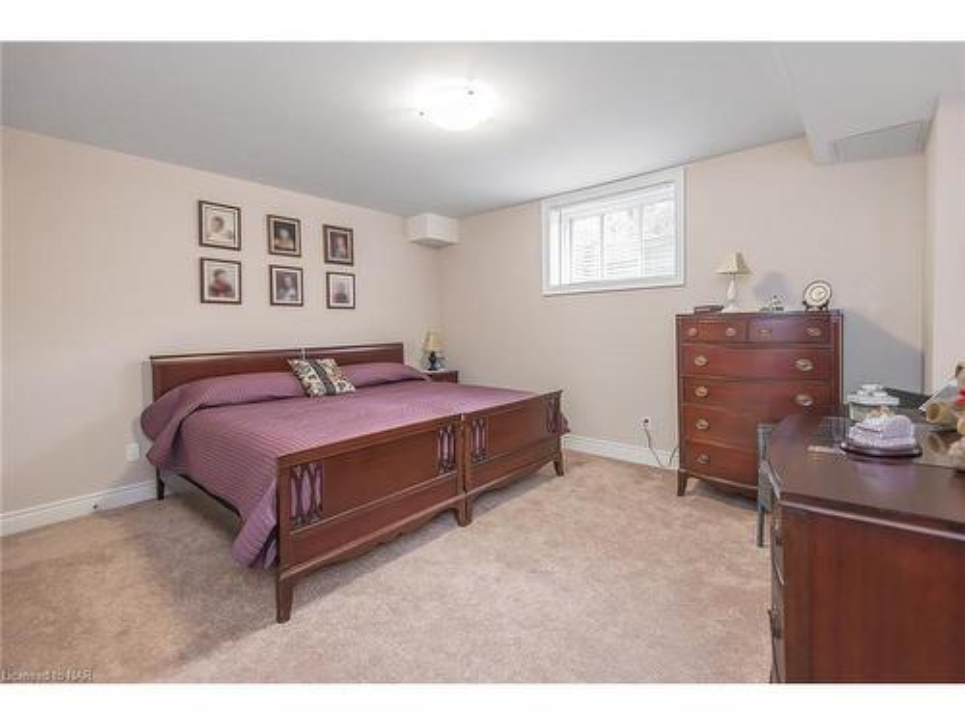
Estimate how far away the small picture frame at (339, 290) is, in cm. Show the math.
Edge pixels: (341, 272), (341, 309)
True span ~ 36.0 cm
Span in pixels = 309 - 272 = 37 px
Focal length ~ 450 px
Depth = focal length * true span / span in pixels = 450 * 36.0 / 37 = 437.8 cm
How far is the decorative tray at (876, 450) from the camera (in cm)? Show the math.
Edge pixels: (839, 448), (921, 452)
True span ~ 22.0 cm
Span in pixels = sqrt((921 - 839)**2 + (452 - 448)**2) = 82 px
Depth = focal length * true span / span in pixels = 450 * 22.0 / 82 = 120.7 cm
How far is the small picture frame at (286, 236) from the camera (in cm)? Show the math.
Edge pixels: (284, 216), (284, 256)
True span ~ 34.6 cm
Span in pixels = 256 - 216 = 40 px
Depth = focal length * true span / span in pixels = 450 * 34.6 / 40 = 389.2 cm
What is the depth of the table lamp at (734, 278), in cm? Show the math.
Edge pixels: (727, 254), (737, 308)
True span ~ 36.5 cm
Span in pixels = sqrt((737 - 727)**2 + (308 - 254)**2) = 55 px
Depth = focal length * true span / span in pixels = 450 * 36.5 / 55 = 298.6 cm
